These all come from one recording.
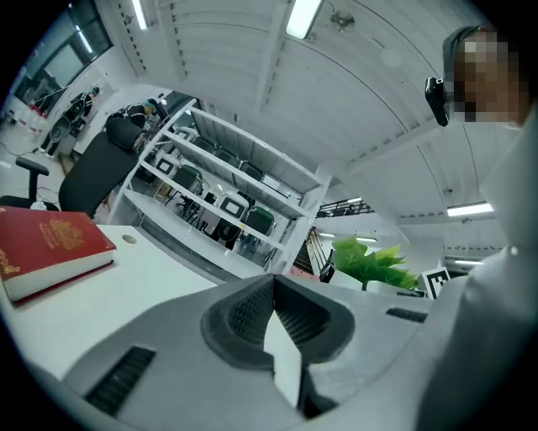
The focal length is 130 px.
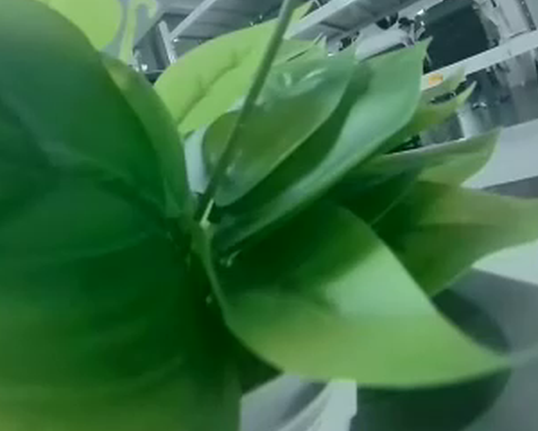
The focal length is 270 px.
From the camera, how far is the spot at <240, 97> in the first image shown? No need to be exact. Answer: About 168 cm from the camera.
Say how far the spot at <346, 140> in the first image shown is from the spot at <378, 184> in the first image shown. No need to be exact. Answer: I get 112 cm.
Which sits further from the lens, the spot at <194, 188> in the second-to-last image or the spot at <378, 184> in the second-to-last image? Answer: The spot at <378, 184> in the second-to-last image sits farther back.
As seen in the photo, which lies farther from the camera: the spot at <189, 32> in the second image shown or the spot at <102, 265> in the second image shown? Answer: It would be the spot at <189, 32> in the second image shown.
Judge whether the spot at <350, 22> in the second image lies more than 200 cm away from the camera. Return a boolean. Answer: false
